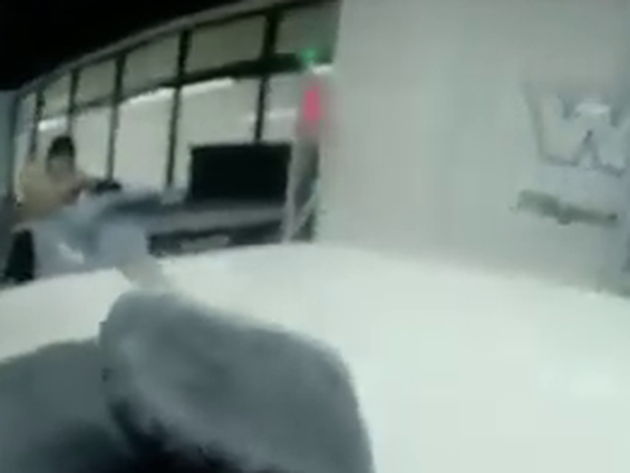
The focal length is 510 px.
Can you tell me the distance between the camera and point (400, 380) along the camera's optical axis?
0.346m

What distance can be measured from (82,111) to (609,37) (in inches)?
196.49

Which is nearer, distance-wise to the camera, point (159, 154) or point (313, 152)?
point (313, 152)

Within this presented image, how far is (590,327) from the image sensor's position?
1.859ft

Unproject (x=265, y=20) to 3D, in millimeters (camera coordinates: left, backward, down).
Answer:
(441, -4000, -1838)

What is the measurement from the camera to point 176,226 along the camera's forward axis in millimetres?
2385

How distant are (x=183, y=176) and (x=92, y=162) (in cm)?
136.7

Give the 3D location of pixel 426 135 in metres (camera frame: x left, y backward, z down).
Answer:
(-0.592, -2.747, -0.576)

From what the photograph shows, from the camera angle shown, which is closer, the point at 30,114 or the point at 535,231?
the point at 535,231

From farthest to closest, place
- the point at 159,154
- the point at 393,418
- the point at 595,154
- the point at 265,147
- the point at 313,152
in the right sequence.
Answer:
the point at 159,154
the point at 265,147
the point at 313,152
the point at 595,154
the point at 393,418

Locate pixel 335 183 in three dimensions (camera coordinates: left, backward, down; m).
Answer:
(-0.112, -2.947, -0.308)

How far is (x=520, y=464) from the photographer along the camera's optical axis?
0.234 meters

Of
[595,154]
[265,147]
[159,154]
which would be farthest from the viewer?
[159,154]

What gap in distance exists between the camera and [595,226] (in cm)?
232.9

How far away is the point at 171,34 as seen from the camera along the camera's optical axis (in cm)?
457.6

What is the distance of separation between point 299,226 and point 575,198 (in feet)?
4.972

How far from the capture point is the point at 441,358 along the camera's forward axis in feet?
1.319

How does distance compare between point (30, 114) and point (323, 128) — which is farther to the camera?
point (30, 114)

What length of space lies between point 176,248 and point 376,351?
6.951ft

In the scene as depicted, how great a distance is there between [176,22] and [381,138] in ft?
8.799

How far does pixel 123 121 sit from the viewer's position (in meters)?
4.924

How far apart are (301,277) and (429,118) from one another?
7.313 ft

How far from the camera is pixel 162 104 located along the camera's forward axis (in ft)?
15.258
